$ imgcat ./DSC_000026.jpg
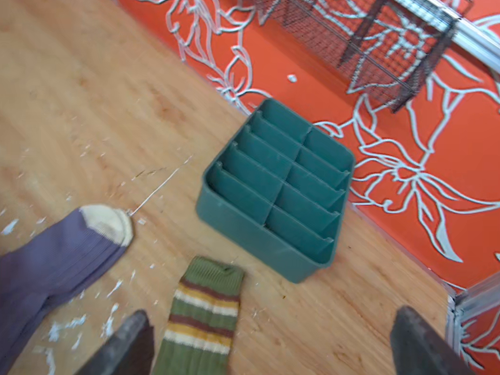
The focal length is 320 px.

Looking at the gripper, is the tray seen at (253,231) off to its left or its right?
Left

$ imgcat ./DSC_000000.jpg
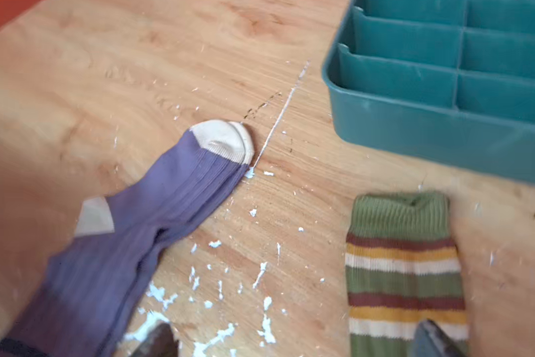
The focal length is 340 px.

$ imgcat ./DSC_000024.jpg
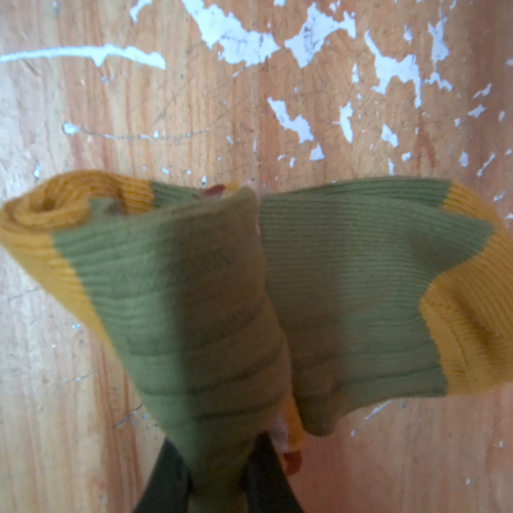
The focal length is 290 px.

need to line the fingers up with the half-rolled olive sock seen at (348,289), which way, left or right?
Right

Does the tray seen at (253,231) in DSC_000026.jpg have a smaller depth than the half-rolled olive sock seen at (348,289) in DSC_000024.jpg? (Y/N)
N

